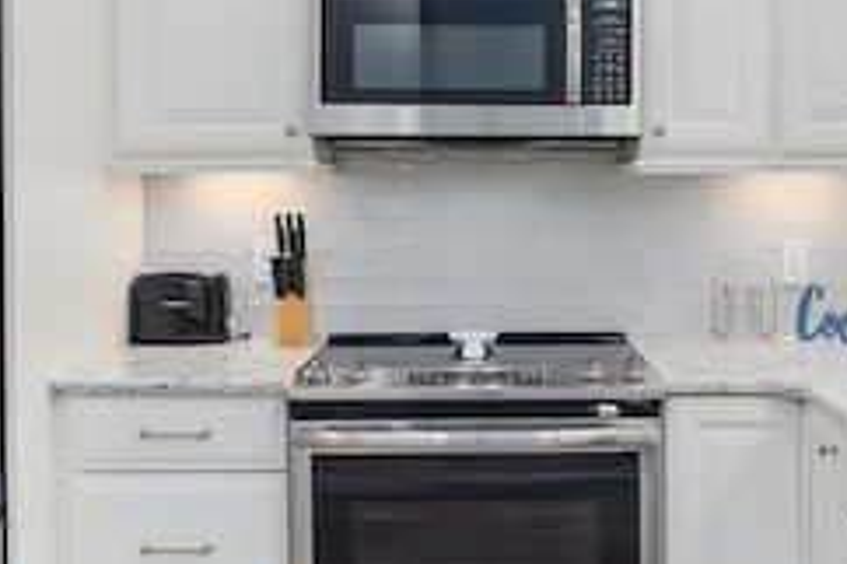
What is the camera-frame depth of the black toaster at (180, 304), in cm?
287.7
